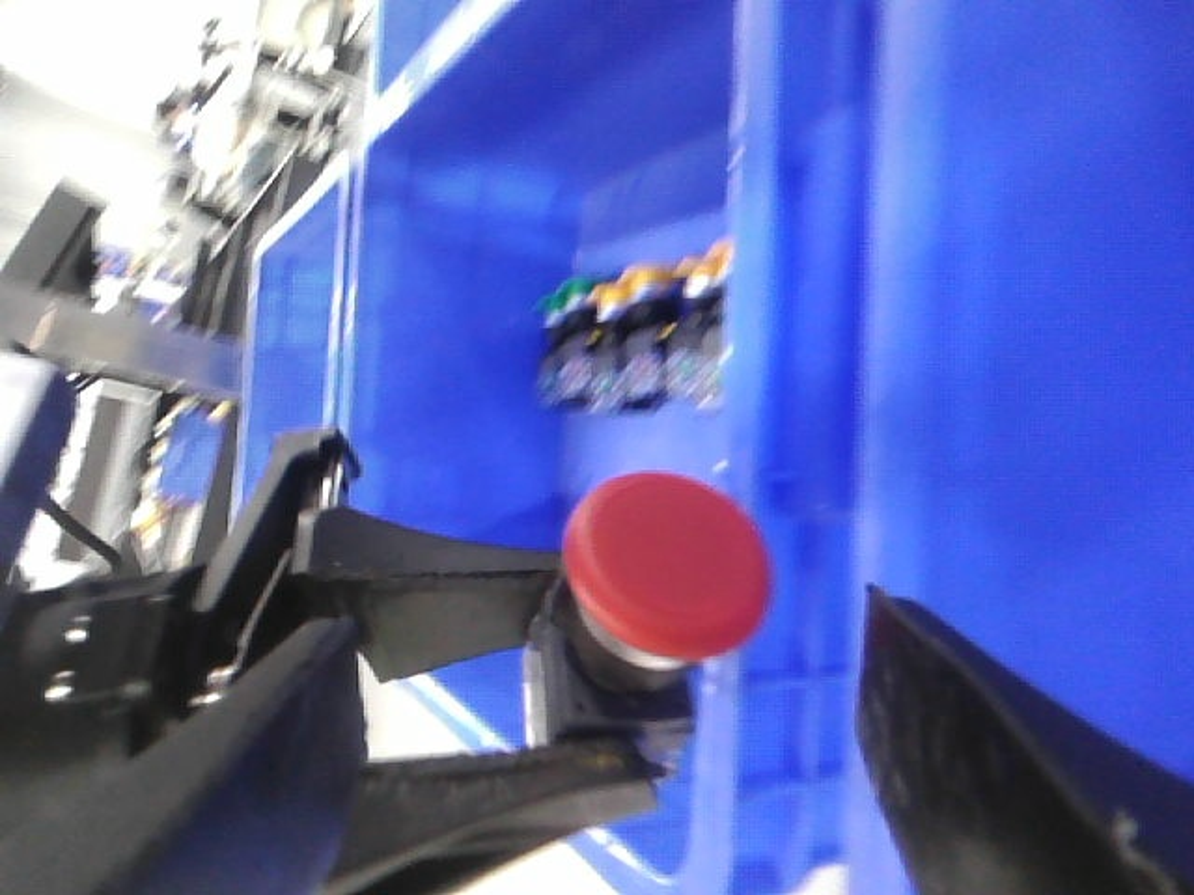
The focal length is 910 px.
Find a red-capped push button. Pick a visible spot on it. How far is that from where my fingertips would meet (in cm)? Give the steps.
Where the fingertips would meet: at (609, 676), depth ~ 11.7 cm
Red-capped push button: at (665, 560), depth ~ 14.3 cm
Forward = object depth - fingertip depth = 14.3 - 11.7 = 2.6 cm
Right of the fingertips ~ 0.9 cm
Down from the fingertips ~ -1.1 cm
Total distance = sqrt(forward**2 + right**2 + down**2) = sqrt(2.6**2 + 0.9**2 + (-1.1)**2) = 3.0 cm
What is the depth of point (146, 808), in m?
0.074
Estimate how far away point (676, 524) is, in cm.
14.8
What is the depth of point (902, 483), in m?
0.176
